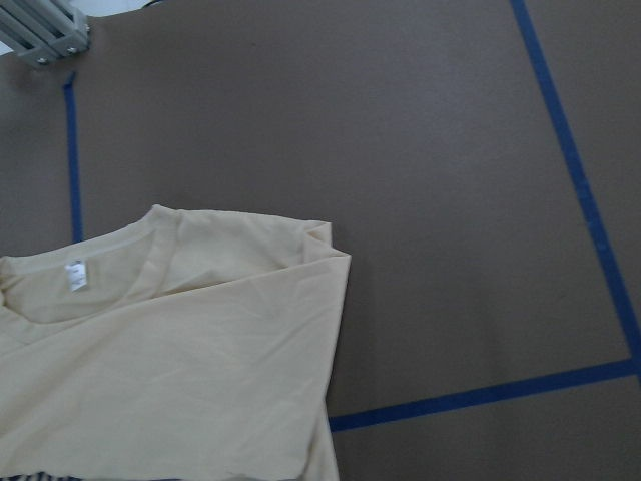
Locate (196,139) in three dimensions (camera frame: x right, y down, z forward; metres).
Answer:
(-0.108, -0.086, 0.401)

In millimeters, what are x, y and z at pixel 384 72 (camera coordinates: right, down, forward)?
(51, -135, 377)

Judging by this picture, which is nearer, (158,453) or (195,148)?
(158,453)

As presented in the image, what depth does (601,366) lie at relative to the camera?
0.30 m

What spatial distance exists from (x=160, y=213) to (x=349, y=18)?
0.23 metres

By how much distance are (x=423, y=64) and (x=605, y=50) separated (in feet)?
0.43

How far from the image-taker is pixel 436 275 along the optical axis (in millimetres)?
333

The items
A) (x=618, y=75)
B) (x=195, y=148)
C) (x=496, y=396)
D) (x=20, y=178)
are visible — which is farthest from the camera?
(x=20, y=178)

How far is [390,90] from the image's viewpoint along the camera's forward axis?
0.37 m

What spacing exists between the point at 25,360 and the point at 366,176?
0.32 metres

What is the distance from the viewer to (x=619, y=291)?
305 mm

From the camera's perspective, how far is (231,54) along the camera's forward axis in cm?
41.3

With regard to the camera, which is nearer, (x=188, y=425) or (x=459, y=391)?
(x=459, y=391)

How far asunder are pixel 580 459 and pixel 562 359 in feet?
0.20

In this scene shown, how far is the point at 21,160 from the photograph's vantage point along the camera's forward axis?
43.8 cm

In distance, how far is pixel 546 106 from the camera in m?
0.34

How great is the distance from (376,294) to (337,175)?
98 millimetres

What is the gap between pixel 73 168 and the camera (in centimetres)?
42.2

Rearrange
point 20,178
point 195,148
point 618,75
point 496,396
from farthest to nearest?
1. point 20,178
2. point 195,148
3. point 618,75
4. point 496,396

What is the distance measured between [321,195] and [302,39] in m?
0.14

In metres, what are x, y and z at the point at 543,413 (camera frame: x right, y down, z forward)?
(0.143, 0.113, 0.299)

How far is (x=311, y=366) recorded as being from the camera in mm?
335

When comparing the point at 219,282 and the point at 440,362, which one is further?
the point at 219,282
